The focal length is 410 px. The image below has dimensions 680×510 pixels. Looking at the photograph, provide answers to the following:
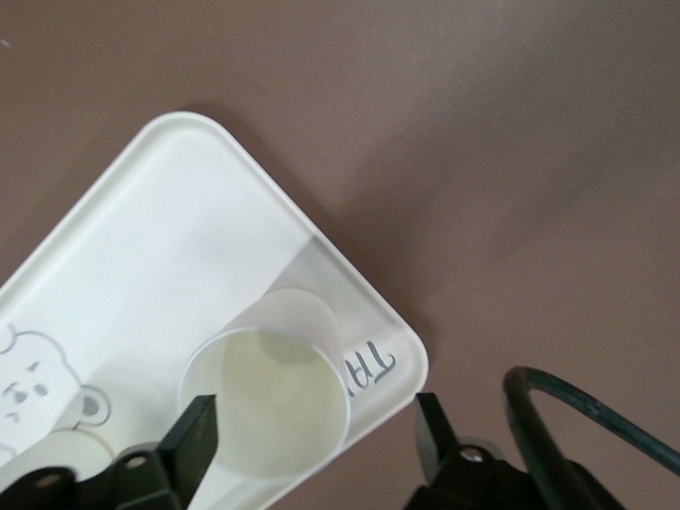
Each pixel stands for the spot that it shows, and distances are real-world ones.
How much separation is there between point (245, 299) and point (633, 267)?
0.23m

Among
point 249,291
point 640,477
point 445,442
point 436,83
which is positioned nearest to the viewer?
point 445,442

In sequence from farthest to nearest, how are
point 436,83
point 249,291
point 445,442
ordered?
point 249,291, point 436,83, point 445,442

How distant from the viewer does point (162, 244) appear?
0.805 ft

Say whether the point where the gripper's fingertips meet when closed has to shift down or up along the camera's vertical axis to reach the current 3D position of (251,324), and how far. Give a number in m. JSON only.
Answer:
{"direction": "up", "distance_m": 0.032}

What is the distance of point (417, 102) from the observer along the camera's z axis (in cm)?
22.3

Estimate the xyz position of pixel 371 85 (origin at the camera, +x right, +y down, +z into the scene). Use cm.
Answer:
(1.6, -9.3, 22.2)

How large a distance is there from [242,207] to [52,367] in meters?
0.17

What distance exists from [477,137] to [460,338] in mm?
120

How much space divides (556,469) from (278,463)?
0.13 metres

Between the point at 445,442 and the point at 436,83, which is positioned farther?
the point at 436,83

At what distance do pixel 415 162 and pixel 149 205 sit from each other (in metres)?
0.16

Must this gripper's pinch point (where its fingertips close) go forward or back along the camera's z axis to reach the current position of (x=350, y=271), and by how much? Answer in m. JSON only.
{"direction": "forward", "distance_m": 0.078}

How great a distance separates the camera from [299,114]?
0.23 meters

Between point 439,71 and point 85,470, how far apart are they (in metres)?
0.32

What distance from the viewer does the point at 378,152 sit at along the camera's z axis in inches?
9.09

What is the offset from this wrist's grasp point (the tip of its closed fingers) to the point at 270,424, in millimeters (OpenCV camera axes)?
(-25, 23, 39)

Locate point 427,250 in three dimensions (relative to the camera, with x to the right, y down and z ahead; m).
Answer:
(0.050, -0.004, 0.243)

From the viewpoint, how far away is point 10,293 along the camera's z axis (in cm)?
25.3

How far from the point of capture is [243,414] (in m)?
0.20

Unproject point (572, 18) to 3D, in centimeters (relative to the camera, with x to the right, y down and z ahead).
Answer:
(11.8, -12.3, 21.0)

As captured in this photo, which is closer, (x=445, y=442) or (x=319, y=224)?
(x=445, y=442)

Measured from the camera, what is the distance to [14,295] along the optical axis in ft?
0.84

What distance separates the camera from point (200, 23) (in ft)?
0.72

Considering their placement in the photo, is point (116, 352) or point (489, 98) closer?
point (489, 98)

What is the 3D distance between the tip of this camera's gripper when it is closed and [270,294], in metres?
0.09

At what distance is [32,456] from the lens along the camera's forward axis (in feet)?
0.81
